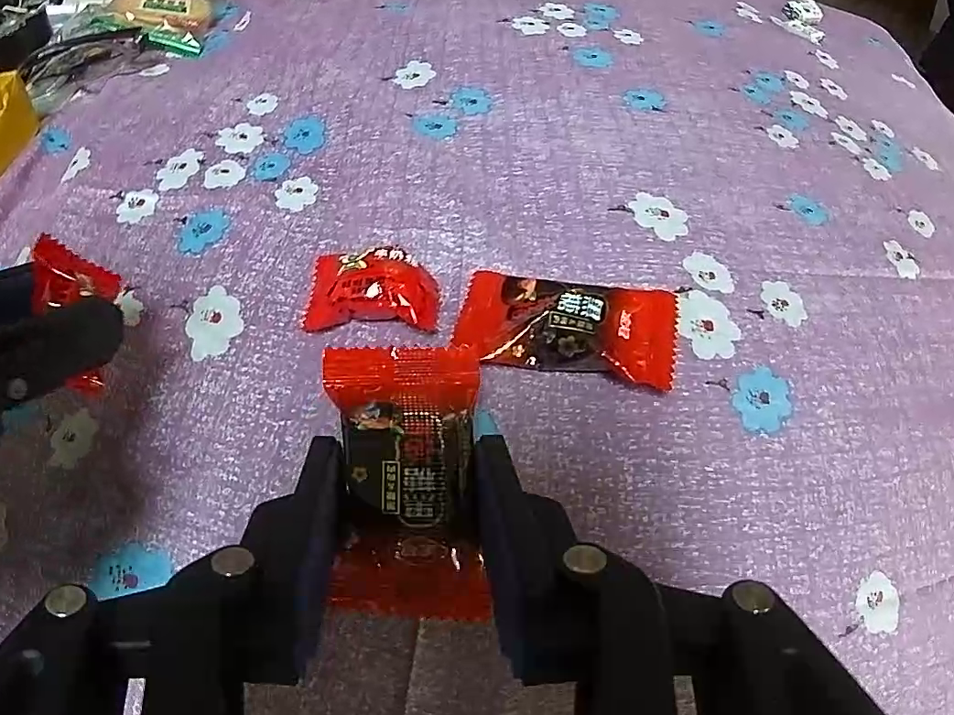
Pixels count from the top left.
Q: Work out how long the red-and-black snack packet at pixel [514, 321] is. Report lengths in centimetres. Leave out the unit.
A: 6.4
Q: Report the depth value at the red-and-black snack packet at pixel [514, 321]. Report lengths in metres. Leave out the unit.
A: 0.159
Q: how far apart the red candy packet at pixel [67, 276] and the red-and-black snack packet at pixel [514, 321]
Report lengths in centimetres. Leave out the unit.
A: 12.7
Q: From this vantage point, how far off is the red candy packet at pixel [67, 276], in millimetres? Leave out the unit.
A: 134
